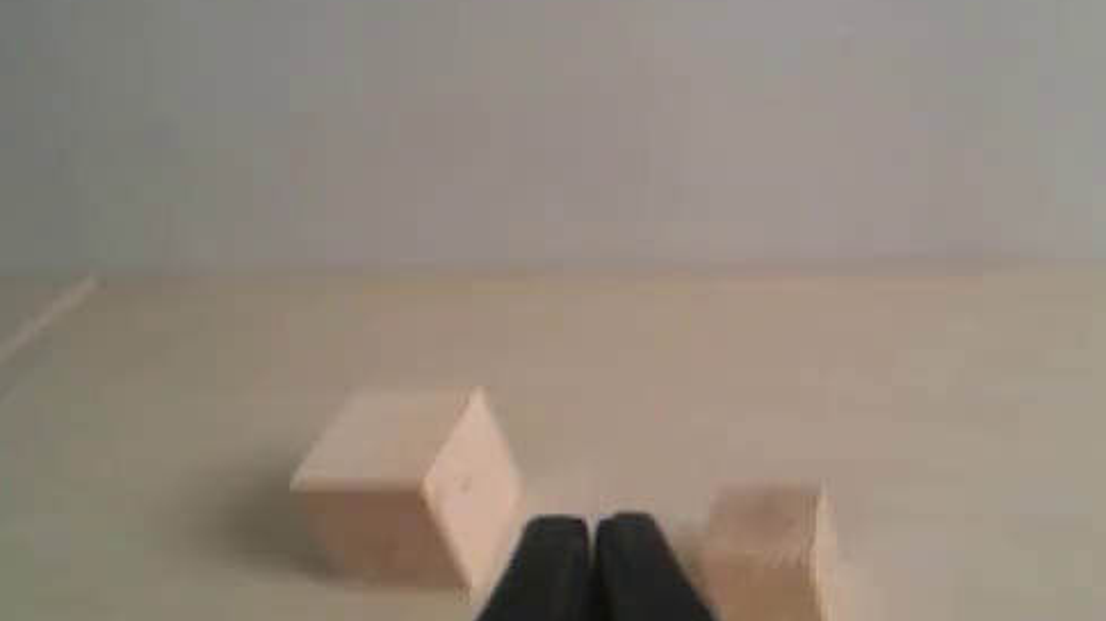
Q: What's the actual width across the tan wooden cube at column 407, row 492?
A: Around 12.6 centimeters across.
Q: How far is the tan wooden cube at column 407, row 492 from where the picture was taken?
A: Depth: 53.9 centimeters.
